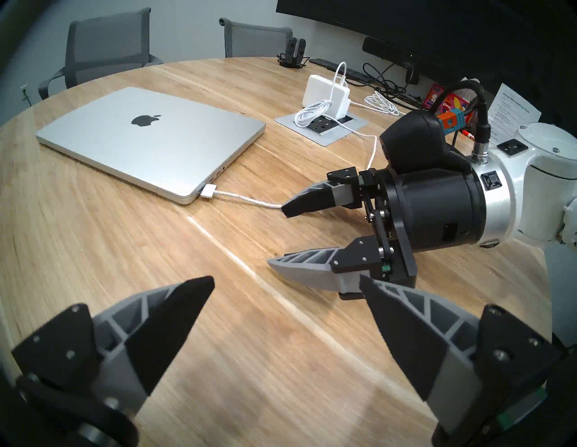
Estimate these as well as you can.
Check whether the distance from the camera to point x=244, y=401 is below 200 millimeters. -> Yes
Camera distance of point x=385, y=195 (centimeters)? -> 16.1 centimeters
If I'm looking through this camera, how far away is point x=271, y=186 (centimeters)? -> 27.6 centimeters
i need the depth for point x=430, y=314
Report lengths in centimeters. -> 7.0 centimeters
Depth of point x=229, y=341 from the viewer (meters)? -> 0.149 meters
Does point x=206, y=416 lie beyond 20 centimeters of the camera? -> No
